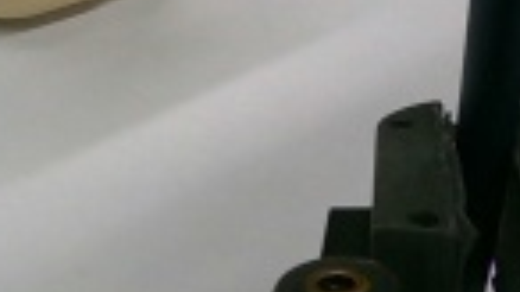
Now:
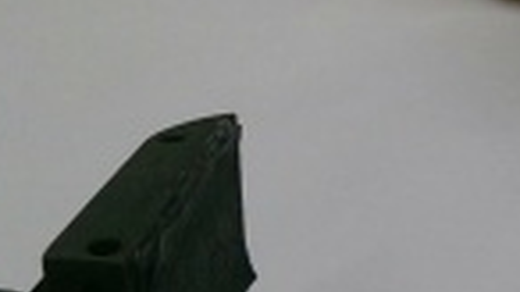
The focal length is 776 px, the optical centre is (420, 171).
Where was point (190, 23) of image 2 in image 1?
out of view
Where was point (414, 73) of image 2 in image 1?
out of view
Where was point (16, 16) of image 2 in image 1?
out of view
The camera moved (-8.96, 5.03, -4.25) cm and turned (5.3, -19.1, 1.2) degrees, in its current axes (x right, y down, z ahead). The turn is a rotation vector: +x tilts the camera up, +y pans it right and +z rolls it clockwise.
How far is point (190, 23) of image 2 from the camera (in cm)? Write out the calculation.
In image 1: out of view, so can't triangulate
Estimated depth ≈ 28.2 cm
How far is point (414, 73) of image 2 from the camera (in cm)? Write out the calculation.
In image 1: out of view, so can't triangulate
Estimated depth ≈ 27.3 cm
